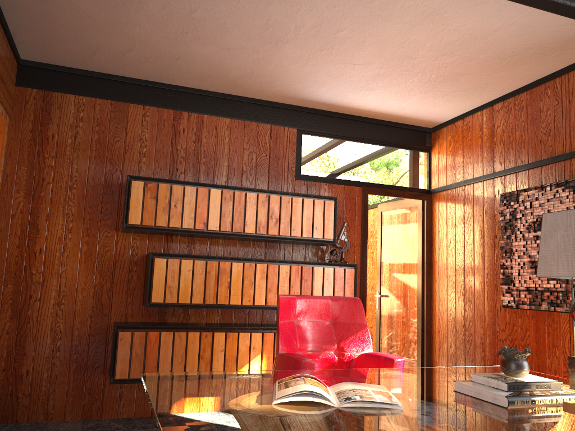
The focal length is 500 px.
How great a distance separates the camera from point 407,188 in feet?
15.5

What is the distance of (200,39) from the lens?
10.7 feet

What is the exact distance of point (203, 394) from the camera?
1.70 metres

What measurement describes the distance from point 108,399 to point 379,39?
313cm

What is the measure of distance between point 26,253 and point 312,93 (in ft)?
8.16

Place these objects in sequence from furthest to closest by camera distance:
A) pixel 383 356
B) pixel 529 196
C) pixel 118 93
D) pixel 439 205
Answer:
pixel 439 205, pixel 118 93, pixel 529 196, pixel 383 356

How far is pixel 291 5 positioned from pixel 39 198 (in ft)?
7.40

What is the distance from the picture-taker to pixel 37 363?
349cm

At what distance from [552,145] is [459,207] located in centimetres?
103

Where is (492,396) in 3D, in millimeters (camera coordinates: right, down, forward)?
(719, 635, 1745)

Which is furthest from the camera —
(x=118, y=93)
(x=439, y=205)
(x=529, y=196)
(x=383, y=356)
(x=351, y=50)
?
(x=439, y=205)

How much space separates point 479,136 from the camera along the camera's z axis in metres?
4.22

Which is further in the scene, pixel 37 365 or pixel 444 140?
pixel 444 140

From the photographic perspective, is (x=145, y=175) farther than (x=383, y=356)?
Yes

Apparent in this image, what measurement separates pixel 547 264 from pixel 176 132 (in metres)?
2.90

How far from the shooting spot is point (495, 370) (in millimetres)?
2478

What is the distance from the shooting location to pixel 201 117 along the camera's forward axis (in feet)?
13.4

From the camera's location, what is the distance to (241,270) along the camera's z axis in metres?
3.74

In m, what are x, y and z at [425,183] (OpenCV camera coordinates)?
(1.33, -0.31, 4.80)

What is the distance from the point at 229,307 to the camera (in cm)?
370

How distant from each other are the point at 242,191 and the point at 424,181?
76.0 inches

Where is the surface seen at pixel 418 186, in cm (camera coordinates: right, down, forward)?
(126, -28, 477)
